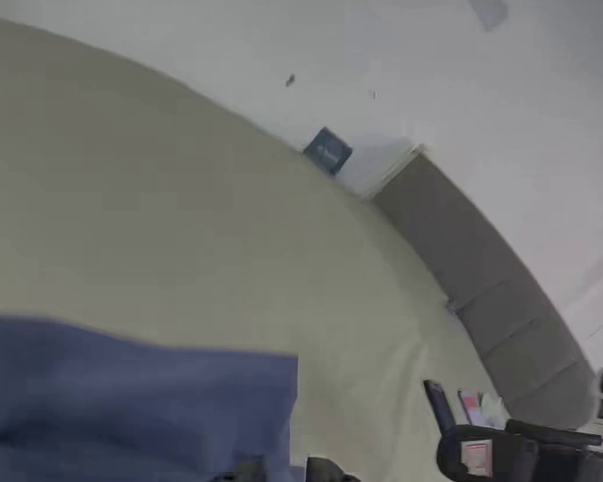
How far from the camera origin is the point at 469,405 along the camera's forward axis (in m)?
0.619

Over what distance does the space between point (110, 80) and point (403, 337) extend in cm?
78.1

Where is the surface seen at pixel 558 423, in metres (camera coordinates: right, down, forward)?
(0.693, 0.425, 0.606)

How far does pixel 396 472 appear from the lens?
31.2cm

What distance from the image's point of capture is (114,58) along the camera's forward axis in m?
0.732

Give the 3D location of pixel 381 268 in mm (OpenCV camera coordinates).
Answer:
(191, 62, 780)

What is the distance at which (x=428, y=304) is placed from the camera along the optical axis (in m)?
0.827

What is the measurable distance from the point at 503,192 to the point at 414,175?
0.904 metres

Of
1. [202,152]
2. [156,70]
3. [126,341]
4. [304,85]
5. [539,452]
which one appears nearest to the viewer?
[539,452]

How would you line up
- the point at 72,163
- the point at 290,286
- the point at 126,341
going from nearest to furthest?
the point at 126,341
the point at 72,163
the point at 290,286

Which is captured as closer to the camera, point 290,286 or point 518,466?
point 518,466

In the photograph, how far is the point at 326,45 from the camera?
3.274 ft

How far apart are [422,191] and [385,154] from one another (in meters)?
0.255

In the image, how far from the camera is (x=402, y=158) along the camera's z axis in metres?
1.374

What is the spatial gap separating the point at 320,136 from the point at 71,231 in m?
1.093

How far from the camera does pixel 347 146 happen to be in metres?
1.300

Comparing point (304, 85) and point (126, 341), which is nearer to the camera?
point (126, 341)

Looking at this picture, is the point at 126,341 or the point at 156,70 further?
the point at 156,70

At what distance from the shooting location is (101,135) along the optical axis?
390 millimetres

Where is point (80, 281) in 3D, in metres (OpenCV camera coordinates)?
(-0.169, 0.022, 0.218)

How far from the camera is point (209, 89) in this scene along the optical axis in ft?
3.209

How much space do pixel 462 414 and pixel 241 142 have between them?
2.575 feet

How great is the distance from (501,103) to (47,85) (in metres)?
1.667
